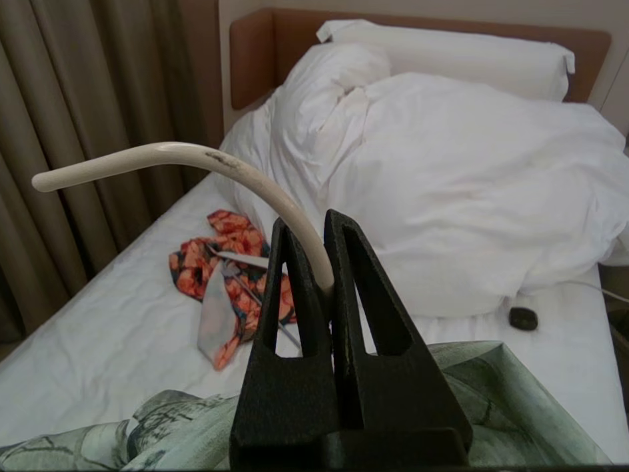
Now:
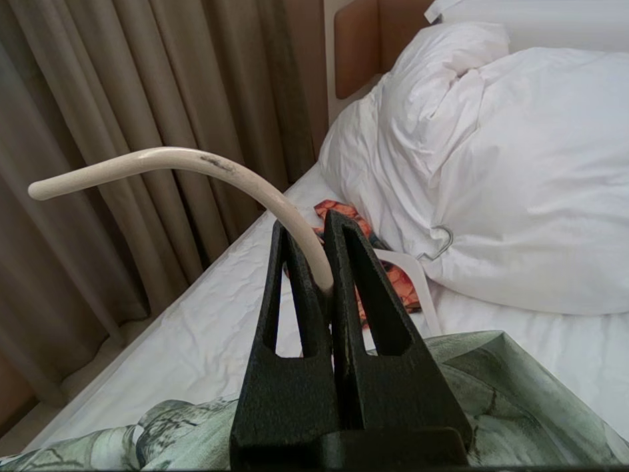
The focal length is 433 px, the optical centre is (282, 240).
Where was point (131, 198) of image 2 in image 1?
[1, 204]
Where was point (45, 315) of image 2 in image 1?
out of view
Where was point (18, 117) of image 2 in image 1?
out of view
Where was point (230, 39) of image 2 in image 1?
[120, 39]
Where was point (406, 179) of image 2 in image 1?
[297, 189]
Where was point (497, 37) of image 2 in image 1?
[380, 59]
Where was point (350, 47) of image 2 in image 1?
[245, 59]
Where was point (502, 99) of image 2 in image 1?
[384, 117]
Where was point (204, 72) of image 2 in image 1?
[91, 71]
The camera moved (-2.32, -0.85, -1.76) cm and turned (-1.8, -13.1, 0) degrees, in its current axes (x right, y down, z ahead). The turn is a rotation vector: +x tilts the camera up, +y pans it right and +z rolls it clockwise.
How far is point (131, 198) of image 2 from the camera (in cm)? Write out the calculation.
In image 1: (1, 204)
Lens distortion: small
Corrected for the turn = (1, 204) rotated by (1.8, 13.1, 0) degrees = (125, 195)
Shift in x = 125 − 131 = -6 px, too small to triangulate
Estimated depth ≈ 151.7 cm
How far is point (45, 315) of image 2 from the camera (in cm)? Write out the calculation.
In image 1: out of view, so can't triangulate
Estimated depth ≈ 158.1 cm
